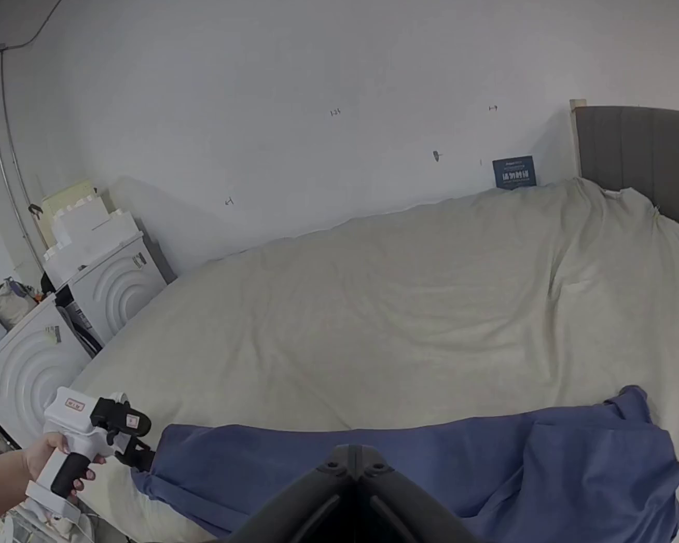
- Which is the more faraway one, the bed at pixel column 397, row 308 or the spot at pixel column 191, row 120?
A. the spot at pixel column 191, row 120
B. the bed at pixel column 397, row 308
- A. the spot at pixel column 191, row 120
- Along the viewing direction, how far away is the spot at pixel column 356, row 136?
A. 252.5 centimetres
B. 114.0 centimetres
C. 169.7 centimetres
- B. 114.0 centimetres
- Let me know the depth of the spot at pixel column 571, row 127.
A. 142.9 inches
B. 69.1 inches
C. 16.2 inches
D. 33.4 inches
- D. 33.4 inches
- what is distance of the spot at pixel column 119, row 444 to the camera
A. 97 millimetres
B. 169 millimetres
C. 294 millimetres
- C. 294 millimetres
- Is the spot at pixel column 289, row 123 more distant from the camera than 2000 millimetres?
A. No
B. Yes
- A. No
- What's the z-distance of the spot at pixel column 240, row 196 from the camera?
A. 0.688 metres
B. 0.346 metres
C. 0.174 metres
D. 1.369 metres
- D. 1.369 metres
